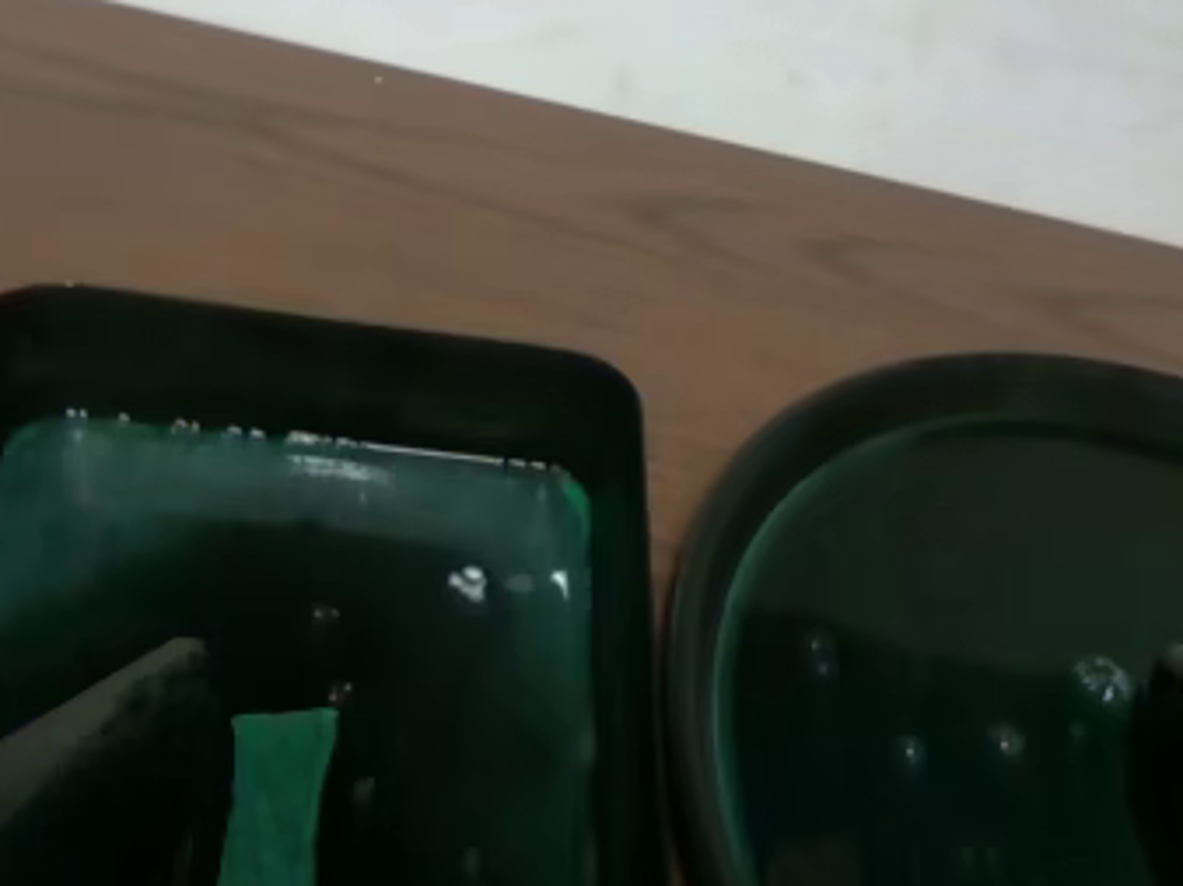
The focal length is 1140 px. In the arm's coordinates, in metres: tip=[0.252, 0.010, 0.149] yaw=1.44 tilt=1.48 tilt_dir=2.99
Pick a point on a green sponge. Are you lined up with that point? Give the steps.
Green sponge: at (285, 800)
Where the gripper would land if lowered vertically: below the picture
Offset right in the picture ≈ -0.054 m
Offset up in the picture ≈ 0.089 m
Picture right, in the arm's axes = (cos(yaw), sin(yaw)) = (cos(1.44), sin(1.44)) = (0.130, 0.991)
Picture up, in the arm's axes = (-sin(yaw), cos(yaw)) = (-0.991, 0.130)
Move = offset right * picture right + offset up * picture up = -0.054 * (0.130, 0.991) + 0.089 * (-0.991, 0.130) = (-0.095, -0.042) m
Goal = tip + move = (0.252, 0.010) + (-0.095, -0.042) = (0.157, -0.032) m
Distance to move = sqrt((-0.095)^2 + (-0.042)^2) = 0.104 m
Lined up (within 0.02 m)? 0.104 >= 0.02, so no
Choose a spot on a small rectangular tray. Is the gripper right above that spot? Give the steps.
Small rectangular tray: at (271, 358)
Where the gripper would land if lowered vertically: below the picture
Offset right in the picture ≈ -0.096 m
Offset up in the picture ≈ 0.214 m
Picture right, in the arm's axes = (cos(yaw), sin(yaw)) = (cos(1.44), sin(1.44)) = (0.130, 0.991)
Picture up, in the arm's axes = (-sin(yaw), cos(yaw)) = (-0.991, 0.130)
Move = offset right * picture right + offset up * picture up = -0.096 * (0.130, 0.991) + 0.214 * (-0.991, 0.130) = (-0.225, -0.067) m
Goal = tip + move = (0.252, 0.010) + (-0.225, -0.067) = (0.027, -0.057) m
Distance to move = sqrt((-0.225)^2 + (-0.067)^2) = 0.235 m
Lined up (within 0.02 m)? 0.235 >= 0.02, so no
